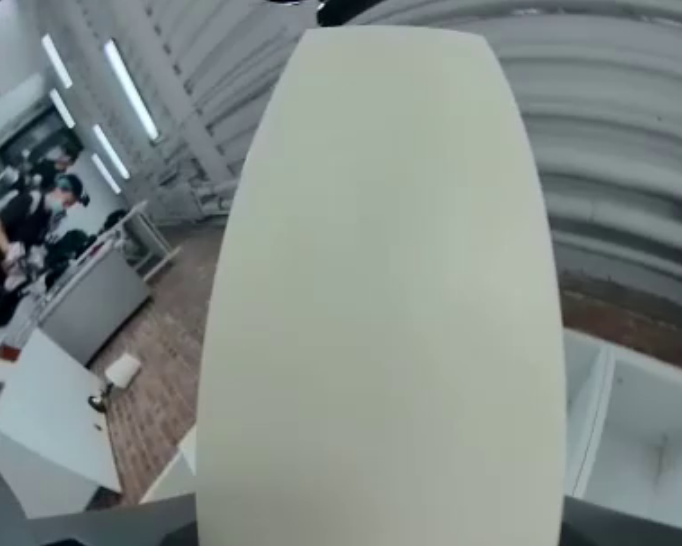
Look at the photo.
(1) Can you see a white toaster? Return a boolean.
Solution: false
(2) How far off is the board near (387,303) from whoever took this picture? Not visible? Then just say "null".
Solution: The depth is 58 millimetres.
